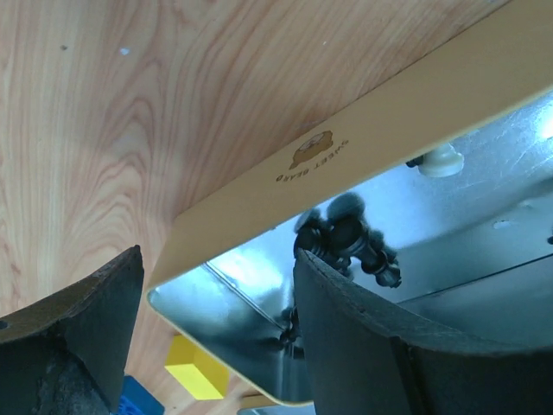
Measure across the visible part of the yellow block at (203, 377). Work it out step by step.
Real size ≈ 5.4 cm
Endpoints: (169, 351), (225, 394)
Apparent size = √((225 − 169)² + (394 − 351)²) = 71 px
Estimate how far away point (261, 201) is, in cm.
14.4
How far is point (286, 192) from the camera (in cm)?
13.6
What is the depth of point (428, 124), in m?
0.106
